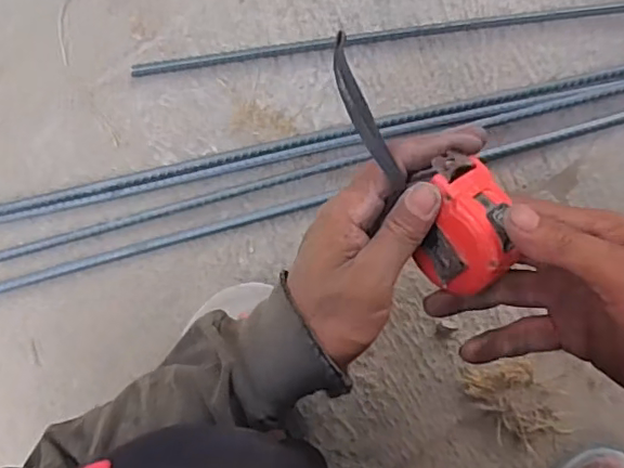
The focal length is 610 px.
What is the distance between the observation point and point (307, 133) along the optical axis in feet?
1.701

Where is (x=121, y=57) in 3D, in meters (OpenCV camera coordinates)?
(-0.157, -0.145, 0.510)

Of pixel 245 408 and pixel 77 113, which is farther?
pixel 77 113

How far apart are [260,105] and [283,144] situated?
0.125ft

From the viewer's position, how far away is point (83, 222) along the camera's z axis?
1.714 feet

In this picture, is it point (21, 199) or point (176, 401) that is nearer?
point (176, 401)

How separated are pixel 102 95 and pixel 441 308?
0.336 m

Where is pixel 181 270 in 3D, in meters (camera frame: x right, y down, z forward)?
(-0.112, 0.031, 0.527)

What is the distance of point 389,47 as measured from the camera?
0.517 metres

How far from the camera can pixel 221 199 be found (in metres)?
0.522

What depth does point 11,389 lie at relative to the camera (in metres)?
0.530

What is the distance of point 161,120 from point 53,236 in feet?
0.440

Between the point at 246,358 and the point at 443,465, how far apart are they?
0.985 ft

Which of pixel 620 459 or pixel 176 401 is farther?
pixel 620 459

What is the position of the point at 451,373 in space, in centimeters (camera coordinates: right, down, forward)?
(12.2, 12.2, 53.4)

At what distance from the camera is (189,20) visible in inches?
20.29

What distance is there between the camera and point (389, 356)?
53.7 centimetres

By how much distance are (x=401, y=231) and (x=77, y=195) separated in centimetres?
31.1

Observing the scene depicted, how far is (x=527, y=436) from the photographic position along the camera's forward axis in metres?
0.527

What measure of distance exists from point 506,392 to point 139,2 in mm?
449

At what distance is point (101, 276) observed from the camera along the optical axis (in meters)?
0.526
